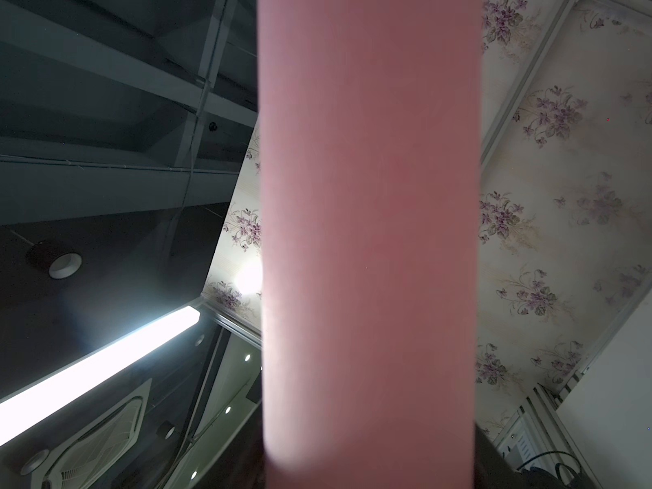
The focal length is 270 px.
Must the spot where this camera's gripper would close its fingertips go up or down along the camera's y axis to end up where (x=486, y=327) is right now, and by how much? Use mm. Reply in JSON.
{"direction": "down", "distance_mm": 146}

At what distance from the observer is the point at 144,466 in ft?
11.870

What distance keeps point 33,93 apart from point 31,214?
755mm

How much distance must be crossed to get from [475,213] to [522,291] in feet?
2.355

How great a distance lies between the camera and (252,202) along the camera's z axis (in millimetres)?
794

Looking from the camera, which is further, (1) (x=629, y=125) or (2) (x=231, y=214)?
(2) (x=231, y=214)

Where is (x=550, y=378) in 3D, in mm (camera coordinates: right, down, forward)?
(559, 311, 627)

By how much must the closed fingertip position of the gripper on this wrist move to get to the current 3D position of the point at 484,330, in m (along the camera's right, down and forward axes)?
(0.396, 0.155, 0.569)

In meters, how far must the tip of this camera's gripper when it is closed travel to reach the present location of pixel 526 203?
0.682

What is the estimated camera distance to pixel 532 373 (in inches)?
25.24

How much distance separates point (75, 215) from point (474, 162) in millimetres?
2429

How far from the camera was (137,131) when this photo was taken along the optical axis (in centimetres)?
256.8

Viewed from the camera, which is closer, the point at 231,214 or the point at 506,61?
the point at 506,61

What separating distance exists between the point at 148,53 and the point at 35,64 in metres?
0.680

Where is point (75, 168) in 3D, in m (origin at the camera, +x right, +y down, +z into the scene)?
(-1.472, -0.423, 1.795)

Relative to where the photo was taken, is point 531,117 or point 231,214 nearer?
point 531,117

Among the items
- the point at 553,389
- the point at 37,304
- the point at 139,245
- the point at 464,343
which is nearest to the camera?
the point at 464,343

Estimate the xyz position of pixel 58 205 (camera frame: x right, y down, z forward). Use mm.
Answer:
(-1556, -217, 1782)

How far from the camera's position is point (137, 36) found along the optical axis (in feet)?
7.116

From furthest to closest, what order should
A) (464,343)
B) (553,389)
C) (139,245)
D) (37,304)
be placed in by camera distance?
(139,245) → (37,304) → (553,389) → (464,343)

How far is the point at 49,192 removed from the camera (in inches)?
67.54

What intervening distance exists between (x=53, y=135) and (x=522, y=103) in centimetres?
273.5

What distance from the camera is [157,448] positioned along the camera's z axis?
12.788ft

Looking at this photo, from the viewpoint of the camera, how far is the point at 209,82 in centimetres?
242.0

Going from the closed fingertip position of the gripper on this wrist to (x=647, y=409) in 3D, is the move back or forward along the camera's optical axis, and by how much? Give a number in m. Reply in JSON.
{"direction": "forward", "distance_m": 0.294}

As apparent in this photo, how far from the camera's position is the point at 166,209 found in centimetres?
280.6

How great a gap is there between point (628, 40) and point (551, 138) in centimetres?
20.3
